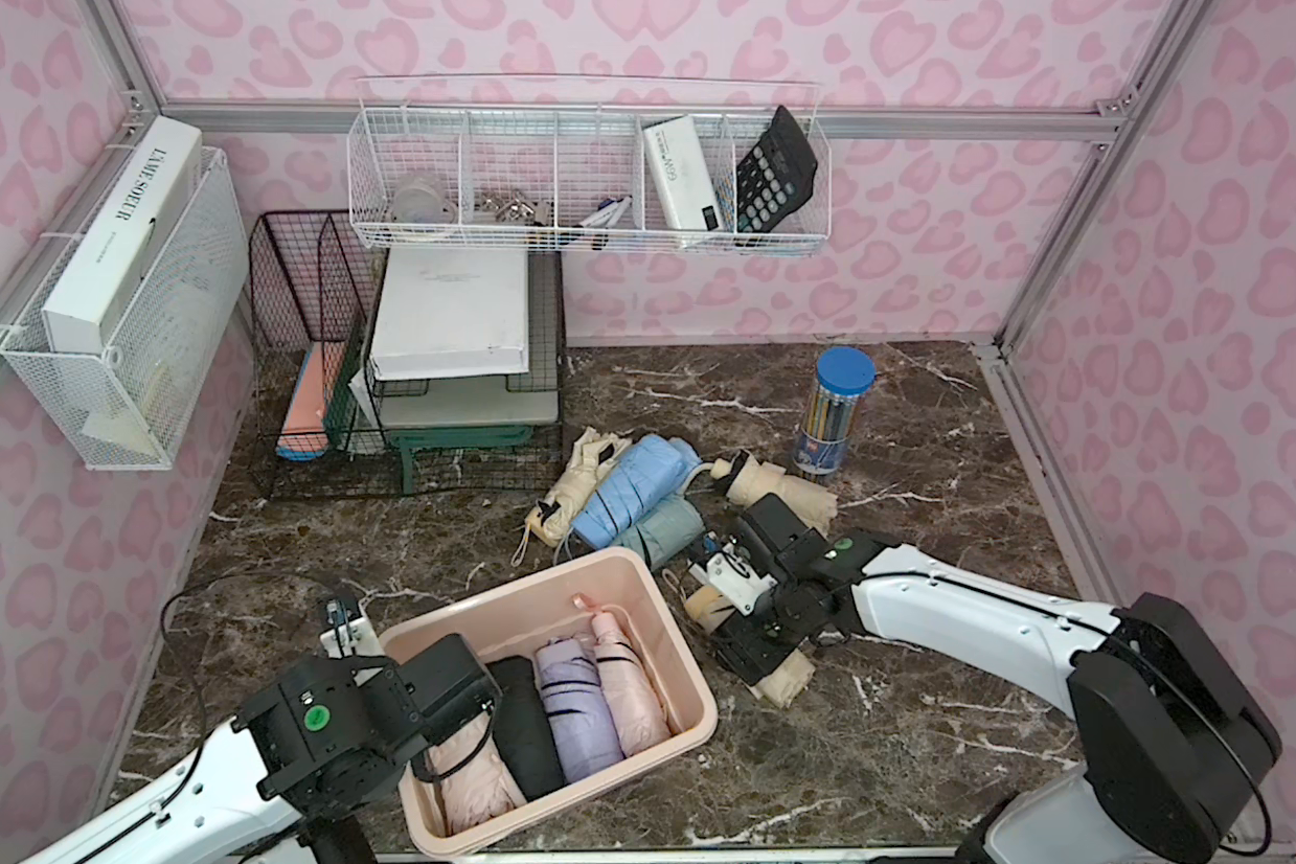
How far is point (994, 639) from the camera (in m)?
0.522
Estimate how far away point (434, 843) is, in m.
0.658
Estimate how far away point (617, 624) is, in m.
0.905
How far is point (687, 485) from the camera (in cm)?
103.3
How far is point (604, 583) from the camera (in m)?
0.836
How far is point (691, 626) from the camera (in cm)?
93.1
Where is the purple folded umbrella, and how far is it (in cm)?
(586, 739), 81.5 cm
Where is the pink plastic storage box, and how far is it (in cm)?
(623, 583), 83.9 cm
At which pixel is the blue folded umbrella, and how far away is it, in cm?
(651, 469), 99.2 cm
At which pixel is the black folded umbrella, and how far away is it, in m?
(528, 741), 0.814 m
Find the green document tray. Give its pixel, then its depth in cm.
(505, 410), 94.2 cm
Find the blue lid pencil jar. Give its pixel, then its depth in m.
(844, 376), 0.914 m
